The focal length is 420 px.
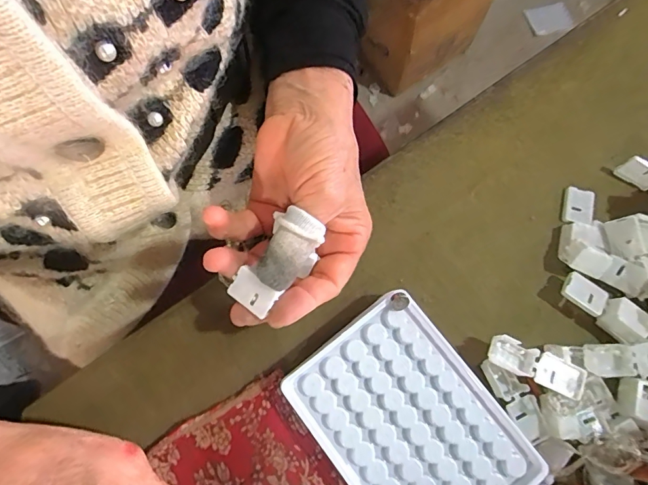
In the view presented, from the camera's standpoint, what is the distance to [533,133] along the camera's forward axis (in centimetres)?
32.7

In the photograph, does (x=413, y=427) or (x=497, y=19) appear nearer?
(x=413, y=427)

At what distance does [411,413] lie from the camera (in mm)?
244

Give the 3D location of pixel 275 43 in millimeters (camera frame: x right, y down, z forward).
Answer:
(-32, -128, 266)

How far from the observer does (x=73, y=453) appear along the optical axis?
198 mm

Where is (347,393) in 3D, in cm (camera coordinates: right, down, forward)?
(1.3, 8.8, 24.4)

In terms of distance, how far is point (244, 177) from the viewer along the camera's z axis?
316 millimetres

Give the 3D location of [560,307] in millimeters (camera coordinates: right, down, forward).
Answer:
(163, 45, 292)

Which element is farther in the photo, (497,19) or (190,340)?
(497,19)

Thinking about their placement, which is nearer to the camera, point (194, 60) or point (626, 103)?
point (194, 60)

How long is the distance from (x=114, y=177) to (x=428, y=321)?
195 millimetres

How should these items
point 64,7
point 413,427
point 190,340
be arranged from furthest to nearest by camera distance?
point 190,340 > point 413,427 > point 64,7

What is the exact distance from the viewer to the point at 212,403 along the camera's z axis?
0.854ft

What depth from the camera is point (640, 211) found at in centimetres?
30.3

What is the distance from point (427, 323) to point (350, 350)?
50mm

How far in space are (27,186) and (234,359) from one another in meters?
0.15

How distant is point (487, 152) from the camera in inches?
12.55

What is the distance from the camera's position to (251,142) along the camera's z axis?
0.31 meters

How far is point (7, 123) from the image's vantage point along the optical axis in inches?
5.96

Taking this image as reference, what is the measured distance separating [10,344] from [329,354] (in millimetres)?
612

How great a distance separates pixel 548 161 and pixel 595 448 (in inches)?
7.79

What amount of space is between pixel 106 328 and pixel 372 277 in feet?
0.74

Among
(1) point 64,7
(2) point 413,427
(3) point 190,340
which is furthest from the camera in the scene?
(3) point 190,340
